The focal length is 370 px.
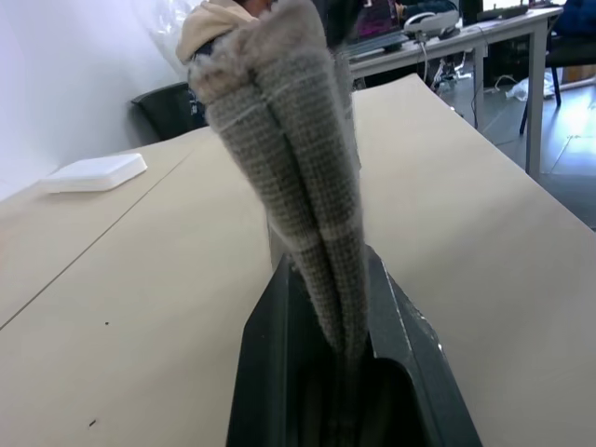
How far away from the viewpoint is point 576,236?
20.5cm

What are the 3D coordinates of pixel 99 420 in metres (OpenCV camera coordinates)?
(-0.096, 0.095, 0.176)

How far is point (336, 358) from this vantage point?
6.2 centimetres

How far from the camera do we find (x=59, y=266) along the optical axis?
353 mm

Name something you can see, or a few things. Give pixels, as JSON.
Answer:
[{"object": "fabric", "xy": [289, 140]}]

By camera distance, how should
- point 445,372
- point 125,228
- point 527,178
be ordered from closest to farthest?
point 445,372 → point 527,178 → point 125,228

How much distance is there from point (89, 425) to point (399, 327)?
18.2cm

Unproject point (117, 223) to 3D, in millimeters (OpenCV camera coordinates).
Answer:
(-203, -3, 414)

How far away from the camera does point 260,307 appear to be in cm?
6.7

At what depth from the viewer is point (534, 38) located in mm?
1146

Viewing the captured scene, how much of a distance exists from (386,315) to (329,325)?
0.01 m

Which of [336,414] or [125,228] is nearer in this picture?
[336,414]

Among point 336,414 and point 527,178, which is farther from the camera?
point 527,178

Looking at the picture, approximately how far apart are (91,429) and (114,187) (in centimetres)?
45.8

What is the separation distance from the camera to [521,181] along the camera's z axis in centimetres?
27.2

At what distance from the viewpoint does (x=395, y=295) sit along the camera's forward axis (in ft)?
0.22

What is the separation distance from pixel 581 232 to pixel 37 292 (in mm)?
408

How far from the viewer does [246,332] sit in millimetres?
62
